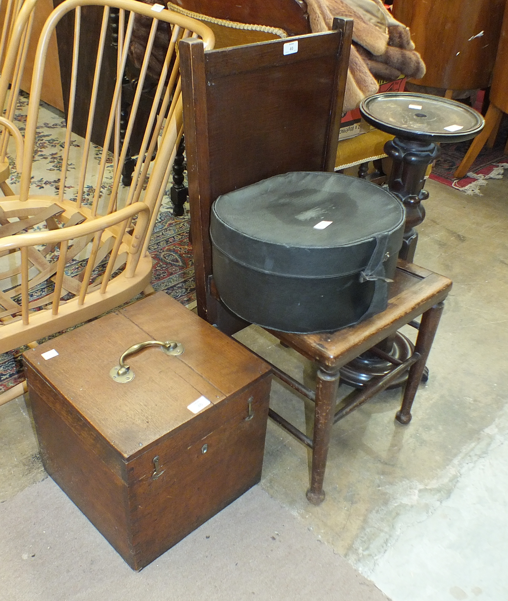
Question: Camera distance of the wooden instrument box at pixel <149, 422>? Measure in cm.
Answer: About 157.9 centimeters.

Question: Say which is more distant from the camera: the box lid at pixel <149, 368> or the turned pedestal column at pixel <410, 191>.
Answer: The turned pedestal column sits farther back.

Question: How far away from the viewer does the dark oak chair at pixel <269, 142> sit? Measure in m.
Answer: Approximately 1.813 meters.

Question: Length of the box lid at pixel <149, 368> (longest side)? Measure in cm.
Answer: I make the box lid at pixel <149, 368> about 45.7 centimeters.

